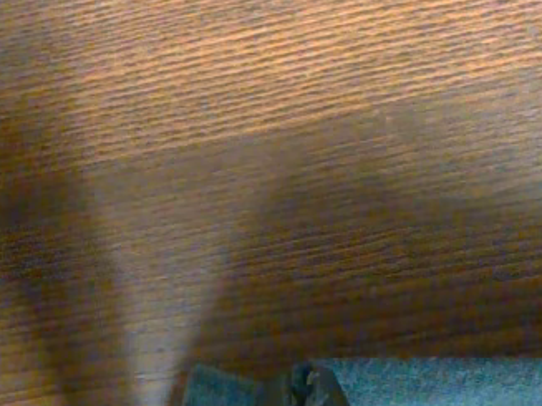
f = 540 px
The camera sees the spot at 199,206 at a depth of 7 in.
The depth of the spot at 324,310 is 7 in.
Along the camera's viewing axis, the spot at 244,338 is 7 in out.
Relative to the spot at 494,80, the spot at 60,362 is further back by 1 in.
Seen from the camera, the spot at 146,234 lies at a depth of 7 in.
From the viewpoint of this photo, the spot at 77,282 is 8 in away.
